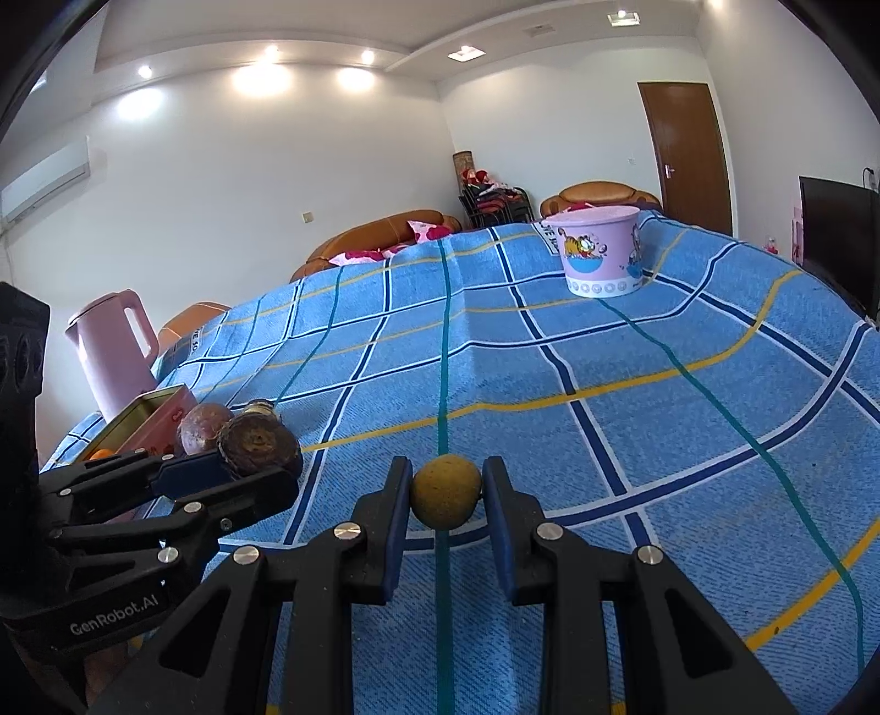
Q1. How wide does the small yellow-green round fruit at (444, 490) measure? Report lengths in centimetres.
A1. 2.2 centimetres

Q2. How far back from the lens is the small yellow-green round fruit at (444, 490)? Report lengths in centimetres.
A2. 10.5 centimetres

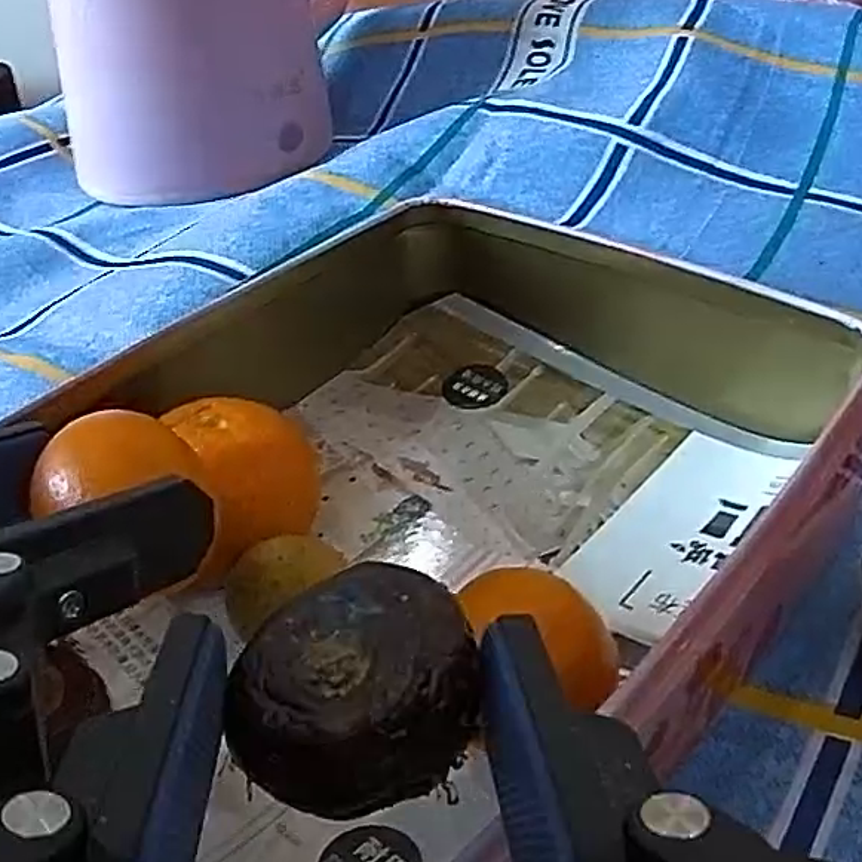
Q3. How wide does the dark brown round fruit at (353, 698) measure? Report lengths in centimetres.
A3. 3.5 centimetres

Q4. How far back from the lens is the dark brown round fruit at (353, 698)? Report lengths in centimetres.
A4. 10.7 centimetres

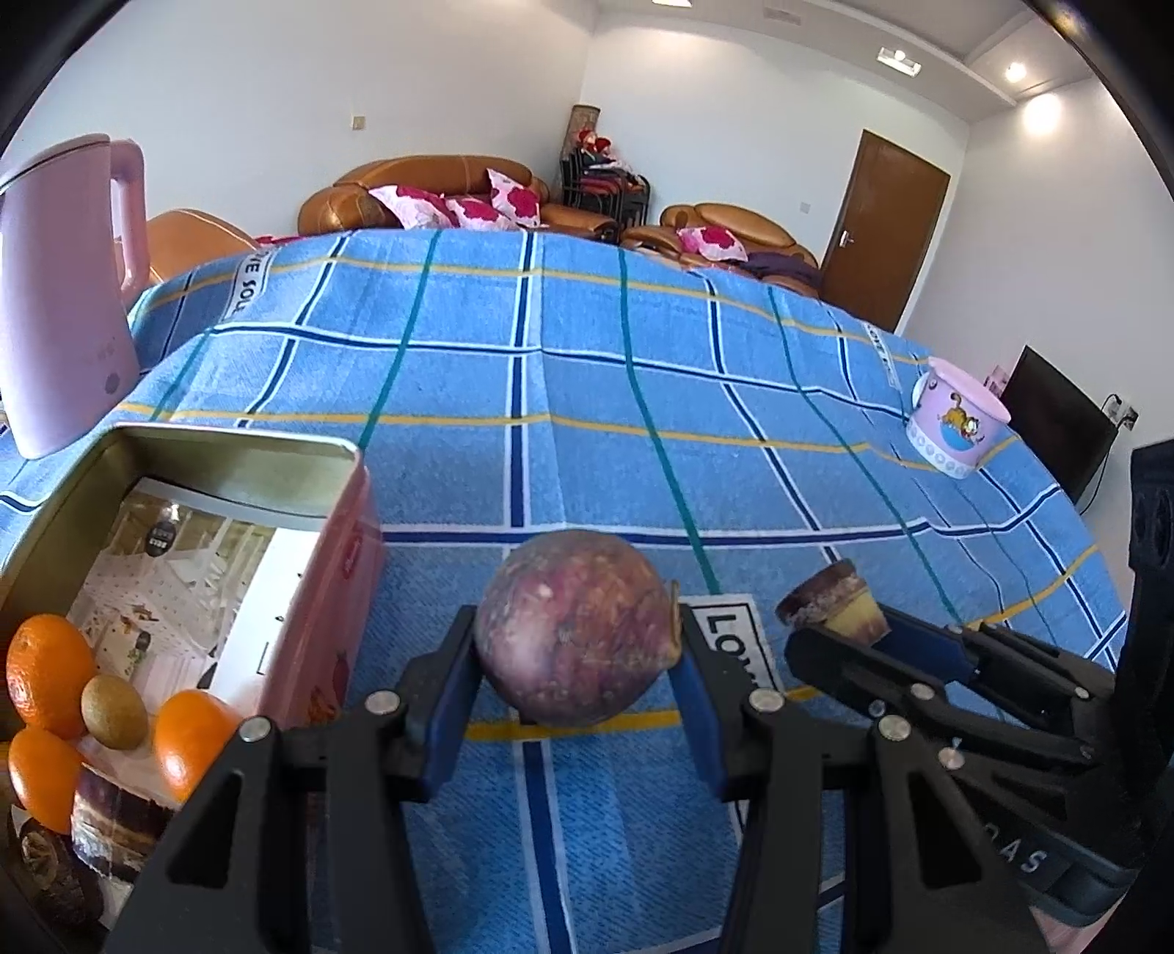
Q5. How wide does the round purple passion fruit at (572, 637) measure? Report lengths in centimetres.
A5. 4.6 centimetres

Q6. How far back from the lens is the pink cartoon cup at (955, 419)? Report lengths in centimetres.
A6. 28.7 centimetres

